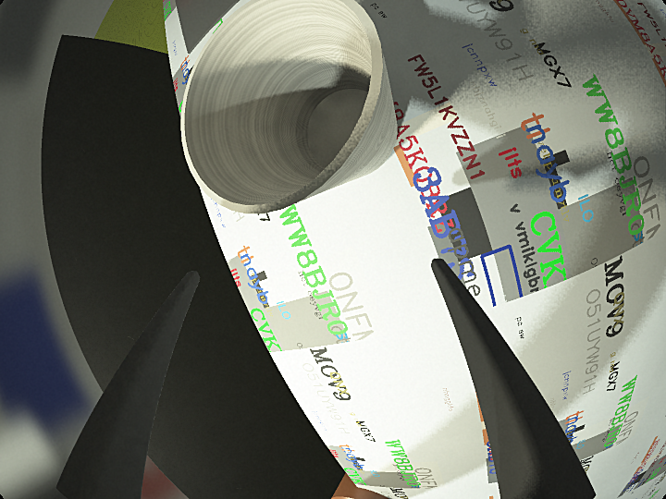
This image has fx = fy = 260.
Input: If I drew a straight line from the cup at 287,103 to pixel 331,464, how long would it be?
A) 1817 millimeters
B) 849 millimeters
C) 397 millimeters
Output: B
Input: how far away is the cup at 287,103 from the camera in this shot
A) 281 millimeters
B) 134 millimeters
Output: B
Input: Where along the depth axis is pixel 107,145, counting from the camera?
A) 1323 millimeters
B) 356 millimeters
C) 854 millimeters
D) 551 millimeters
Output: B
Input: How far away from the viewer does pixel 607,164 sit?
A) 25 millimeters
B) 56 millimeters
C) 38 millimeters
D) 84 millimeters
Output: D
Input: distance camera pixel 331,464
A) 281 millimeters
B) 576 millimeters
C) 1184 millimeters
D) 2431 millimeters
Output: B
